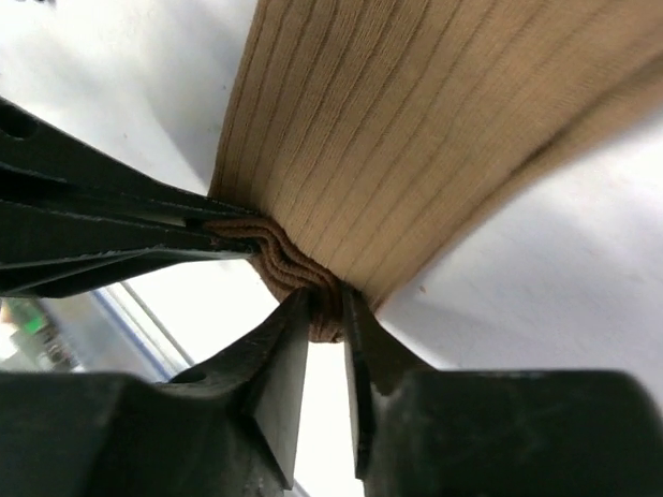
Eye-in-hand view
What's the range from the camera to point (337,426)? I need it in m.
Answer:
0.220
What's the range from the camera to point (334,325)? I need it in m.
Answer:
0.154
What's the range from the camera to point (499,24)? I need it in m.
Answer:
0.082
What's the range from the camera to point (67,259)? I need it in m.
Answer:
0.112
